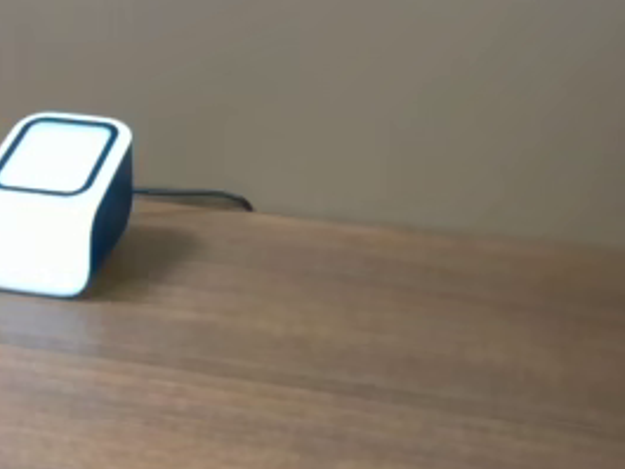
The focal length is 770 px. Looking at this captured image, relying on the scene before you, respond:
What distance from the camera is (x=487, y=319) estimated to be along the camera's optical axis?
1.683ft

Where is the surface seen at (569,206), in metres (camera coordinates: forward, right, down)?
(0.616, 0.205, -0.023)

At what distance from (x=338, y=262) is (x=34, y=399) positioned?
0.25m

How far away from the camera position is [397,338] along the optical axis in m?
0.48

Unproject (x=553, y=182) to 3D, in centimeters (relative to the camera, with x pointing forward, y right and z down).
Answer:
(60.8, 19.0, -4.1)

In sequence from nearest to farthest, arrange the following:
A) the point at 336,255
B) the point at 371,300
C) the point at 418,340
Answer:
the point at 418,340 < the point at 371,300 < the point at 336,255

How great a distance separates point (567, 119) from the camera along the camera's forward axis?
58.6 cm

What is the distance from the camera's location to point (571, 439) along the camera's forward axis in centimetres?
40.4

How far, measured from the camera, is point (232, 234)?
60.6 centimetres

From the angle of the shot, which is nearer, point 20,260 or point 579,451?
point 579,451

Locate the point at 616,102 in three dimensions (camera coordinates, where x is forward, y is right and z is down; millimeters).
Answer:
(576, 227, -99)

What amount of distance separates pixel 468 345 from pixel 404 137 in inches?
7.68

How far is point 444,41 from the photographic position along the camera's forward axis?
572 millimetres

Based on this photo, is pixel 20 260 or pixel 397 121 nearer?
pixel 20 260

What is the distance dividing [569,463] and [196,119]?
0.39m

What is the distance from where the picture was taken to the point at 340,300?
1.716 feet

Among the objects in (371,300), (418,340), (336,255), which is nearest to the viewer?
(418,340)

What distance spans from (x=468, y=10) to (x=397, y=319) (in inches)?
9.16

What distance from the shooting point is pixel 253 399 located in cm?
41.6

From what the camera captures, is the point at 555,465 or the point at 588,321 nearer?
the point at 555,465

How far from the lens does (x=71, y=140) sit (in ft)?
1.76

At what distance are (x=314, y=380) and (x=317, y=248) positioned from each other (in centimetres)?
16.9

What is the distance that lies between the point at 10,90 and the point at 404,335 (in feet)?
1.28
